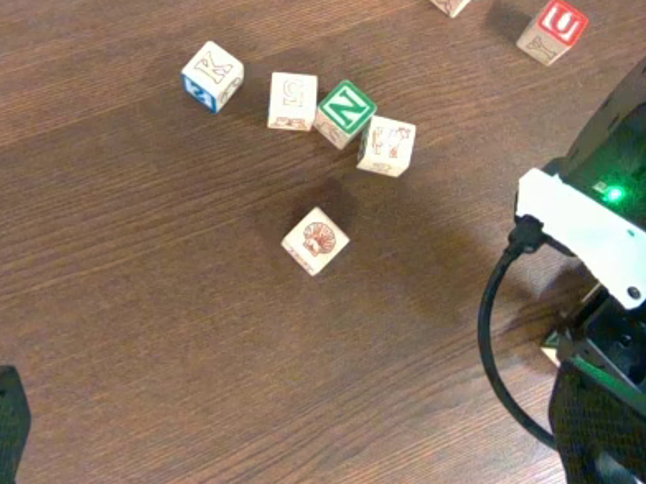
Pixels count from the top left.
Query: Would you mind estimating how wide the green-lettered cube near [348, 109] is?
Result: 3.9 centimetres or so.
